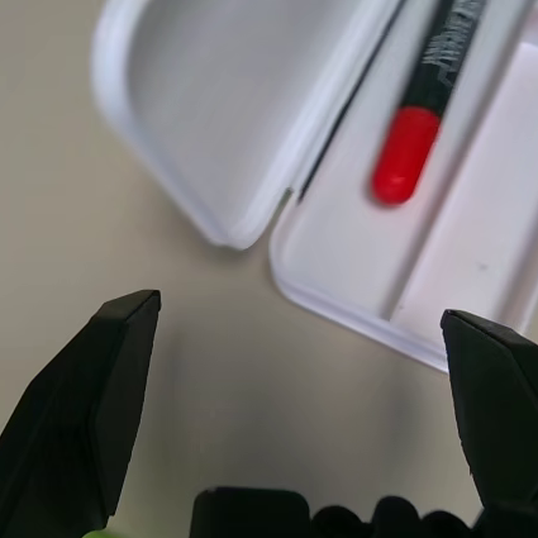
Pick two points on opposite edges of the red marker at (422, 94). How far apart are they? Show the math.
True size ≈ 1.5 cm
Edge pixels: (408, 89), (447, 103)
Apparent size = √((447 - 408)² + (103 - 89)²) = 41 px
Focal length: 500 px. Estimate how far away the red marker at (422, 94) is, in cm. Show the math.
Depth = focal length × true size / apparent size = 500 × 1.5 / 41 = 18.3 cm
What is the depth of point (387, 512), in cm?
6.2
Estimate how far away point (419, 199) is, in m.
0.178
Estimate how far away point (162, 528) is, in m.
0.163
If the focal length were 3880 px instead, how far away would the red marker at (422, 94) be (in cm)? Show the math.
Depth = focal length × true size / apparent size = 3880 × 1.5 / 41 = 142.0 cm
